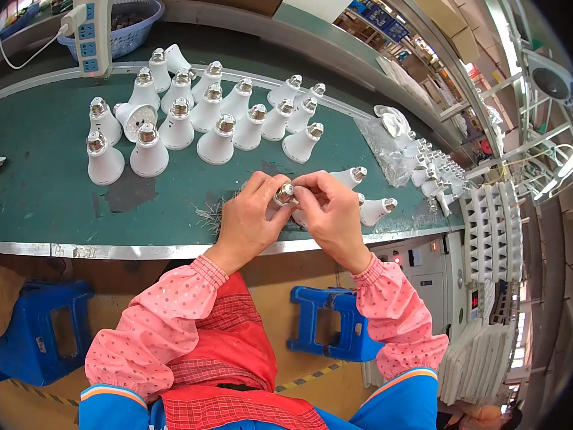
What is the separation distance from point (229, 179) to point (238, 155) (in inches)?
2.08

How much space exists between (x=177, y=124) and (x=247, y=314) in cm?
40.6

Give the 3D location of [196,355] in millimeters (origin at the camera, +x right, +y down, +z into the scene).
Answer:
(-147, 239, 295)

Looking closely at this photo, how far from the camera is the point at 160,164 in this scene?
0.297 metres

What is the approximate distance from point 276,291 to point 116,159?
1.174 meters

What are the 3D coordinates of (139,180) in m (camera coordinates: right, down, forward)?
(-0.229, -0.056, 0.286)

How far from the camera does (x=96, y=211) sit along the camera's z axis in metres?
0.237

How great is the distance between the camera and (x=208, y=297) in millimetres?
254

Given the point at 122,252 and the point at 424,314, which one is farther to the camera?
the point at 424,314

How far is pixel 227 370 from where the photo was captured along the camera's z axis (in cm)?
29.2

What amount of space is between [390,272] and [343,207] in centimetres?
12.9

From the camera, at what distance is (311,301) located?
41.23 inches

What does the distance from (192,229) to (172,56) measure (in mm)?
353

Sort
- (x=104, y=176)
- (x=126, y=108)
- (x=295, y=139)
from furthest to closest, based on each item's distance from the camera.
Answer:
(x=295, y=139) > (x=126, y=108) > (x=104, y=176)

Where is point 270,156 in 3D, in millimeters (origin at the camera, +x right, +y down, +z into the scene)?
(-30, -114, 420)

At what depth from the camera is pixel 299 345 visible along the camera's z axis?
1017 millimetres

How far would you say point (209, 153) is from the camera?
1.105 feet

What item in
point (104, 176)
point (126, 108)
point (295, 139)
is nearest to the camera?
point (104, 176)

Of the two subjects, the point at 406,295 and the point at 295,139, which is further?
the point at 295,139

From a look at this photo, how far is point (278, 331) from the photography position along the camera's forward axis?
112.2 centimetres

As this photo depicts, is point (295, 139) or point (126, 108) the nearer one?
point (126, 108)

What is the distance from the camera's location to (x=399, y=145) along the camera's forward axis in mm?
708

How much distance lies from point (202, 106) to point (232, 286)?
1.203ft
